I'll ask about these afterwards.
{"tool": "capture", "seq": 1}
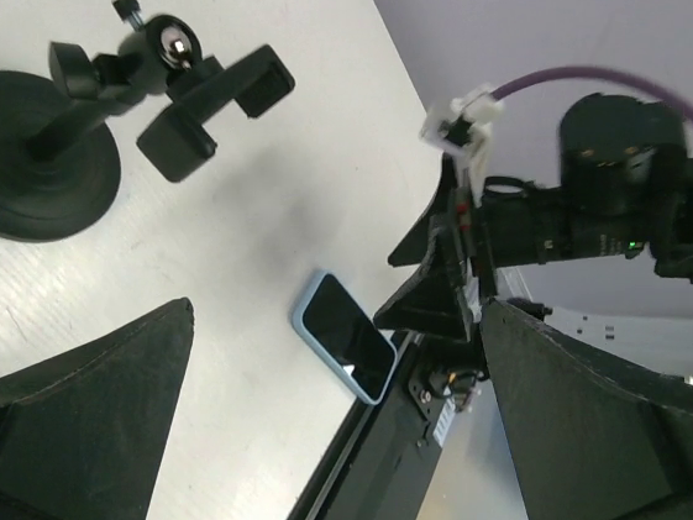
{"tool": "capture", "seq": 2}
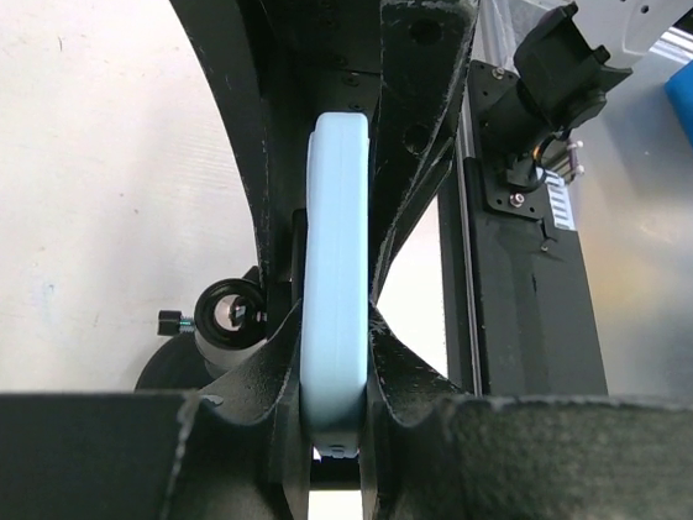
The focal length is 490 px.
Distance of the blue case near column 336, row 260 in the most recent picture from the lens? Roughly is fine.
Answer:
10 centimeters from the camera.
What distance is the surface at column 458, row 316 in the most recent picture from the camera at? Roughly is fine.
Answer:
Its depth is about 43 centimeters.
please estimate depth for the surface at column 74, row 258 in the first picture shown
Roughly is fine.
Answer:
Its depth is about 33 centimeters.
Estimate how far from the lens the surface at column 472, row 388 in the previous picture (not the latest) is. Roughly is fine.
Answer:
The depth is 70 centimeters.
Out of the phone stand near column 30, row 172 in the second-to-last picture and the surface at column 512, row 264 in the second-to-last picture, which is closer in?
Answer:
the phone stand near column 30, row 172 in the second-to-last picture
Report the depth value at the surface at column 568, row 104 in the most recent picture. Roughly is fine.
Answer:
Around 42 centimeters.
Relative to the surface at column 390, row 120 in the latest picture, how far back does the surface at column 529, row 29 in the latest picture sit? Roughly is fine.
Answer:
Just about 50 centimeters.
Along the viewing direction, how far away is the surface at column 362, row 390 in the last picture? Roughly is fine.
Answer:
Around 9 centimeters.
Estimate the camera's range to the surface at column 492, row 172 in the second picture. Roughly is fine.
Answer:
That's 49 centimeters.
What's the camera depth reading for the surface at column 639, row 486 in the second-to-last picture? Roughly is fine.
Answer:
The surface at column 639, row 486 in the second-to-last picture sits about 7 centimeters away.
